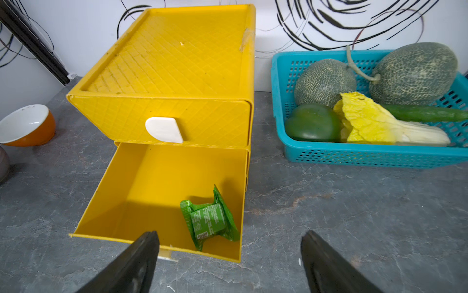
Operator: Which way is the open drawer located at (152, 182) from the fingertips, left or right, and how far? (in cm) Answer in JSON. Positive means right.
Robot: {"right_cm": -12.5}
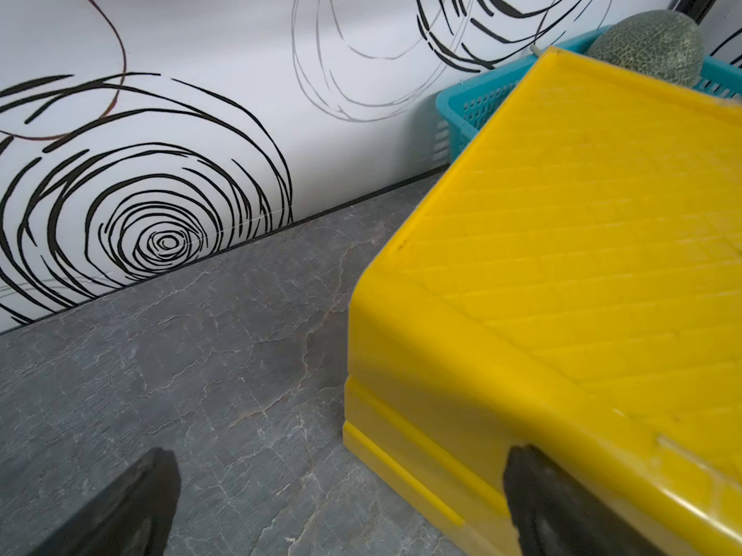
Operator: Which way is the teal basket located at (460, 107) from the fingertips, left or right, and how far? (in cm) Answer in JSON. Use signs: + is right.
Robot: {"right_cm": 13.9}
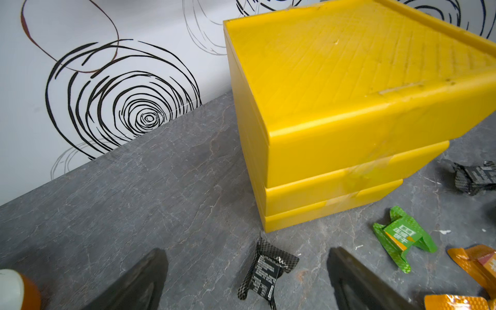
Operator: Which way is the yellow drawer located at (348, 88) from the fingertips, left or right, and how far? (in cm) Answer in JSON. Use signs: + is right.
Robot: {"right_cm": 7.4}
